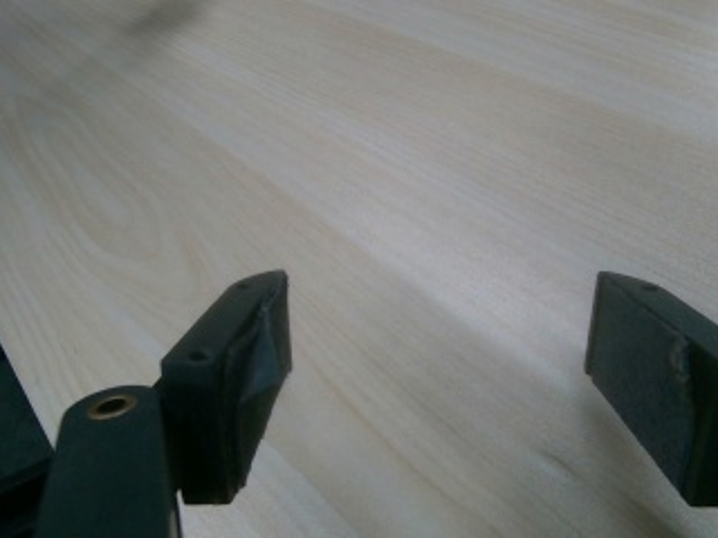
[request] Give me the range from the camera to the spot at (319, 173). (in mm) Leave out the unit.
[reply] 181
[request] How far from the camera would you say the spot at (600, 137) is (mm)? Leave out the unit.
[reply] 147
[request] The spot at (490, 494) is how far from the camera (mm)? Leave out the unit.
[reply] 116
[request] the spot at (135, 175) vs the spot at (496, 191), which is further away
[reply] spot at (135, 175)
